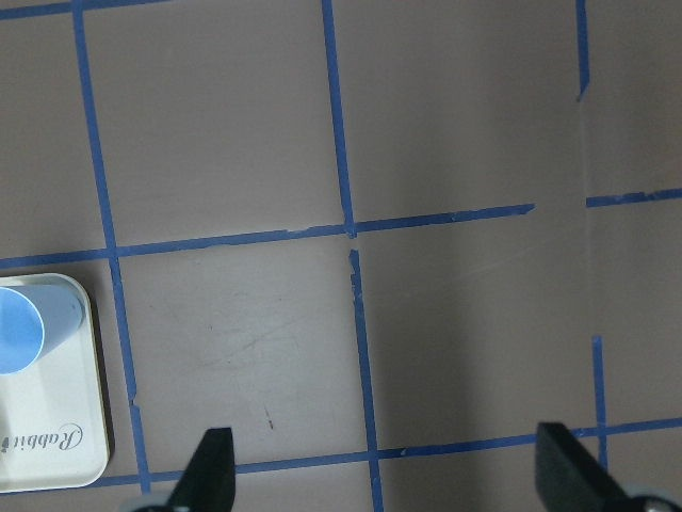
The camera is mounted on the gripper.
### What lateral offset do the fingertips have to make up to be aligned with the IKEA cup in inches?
left by 10.7

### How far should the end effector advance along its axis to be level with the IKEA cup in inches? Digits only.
10.1

